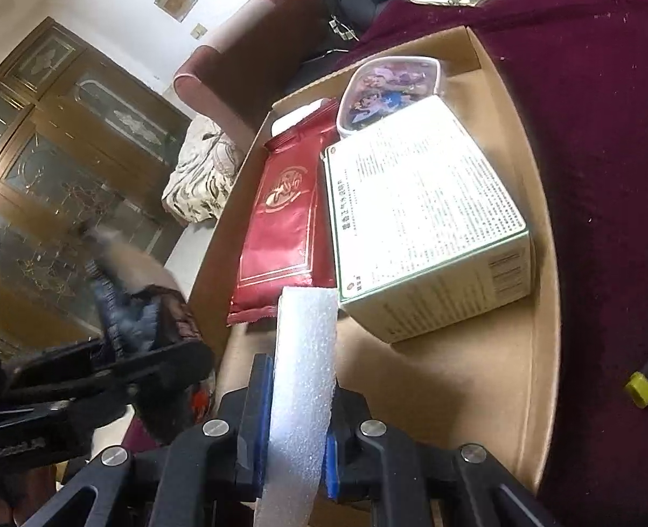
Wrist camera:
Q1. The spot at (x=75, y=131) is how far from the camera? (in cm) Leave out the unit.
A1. 214.6

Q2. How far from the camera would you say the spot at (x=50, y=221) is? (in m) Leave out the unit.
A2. 2.110

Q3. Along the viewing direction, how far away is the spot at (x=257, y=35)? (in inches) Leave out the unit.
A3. 44.0

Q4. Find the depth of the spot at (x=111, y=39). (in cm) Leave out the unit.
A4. 205.7

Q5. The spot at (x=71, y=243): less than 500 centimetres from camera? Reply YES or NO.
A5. YES

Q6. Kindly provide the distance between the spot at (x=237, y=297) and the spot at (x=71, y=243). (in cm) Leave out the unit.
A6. 298.0

